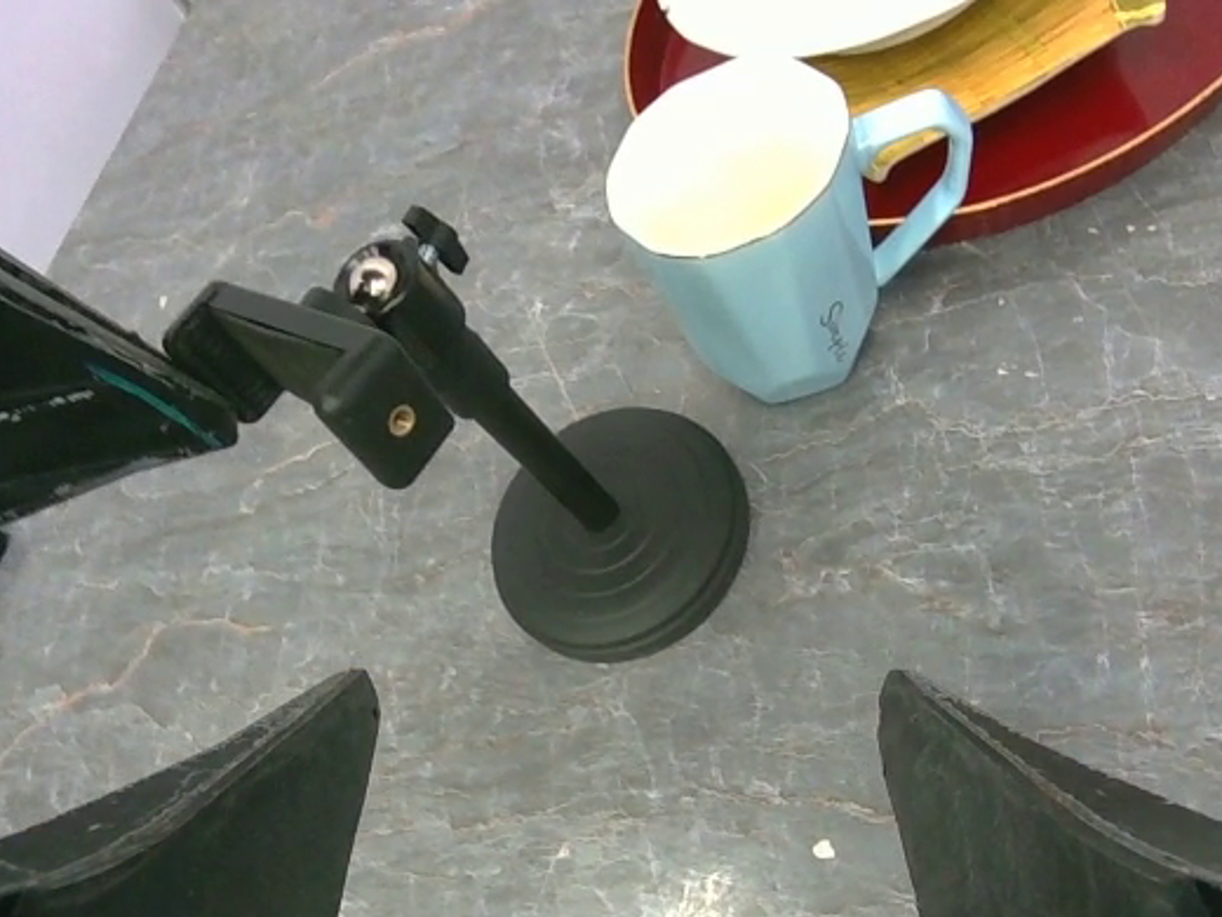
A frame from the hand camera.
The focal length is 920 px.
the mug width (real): 0.110 m.
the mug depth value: 0.294 m.
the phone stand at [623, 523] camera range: 0.370 m.
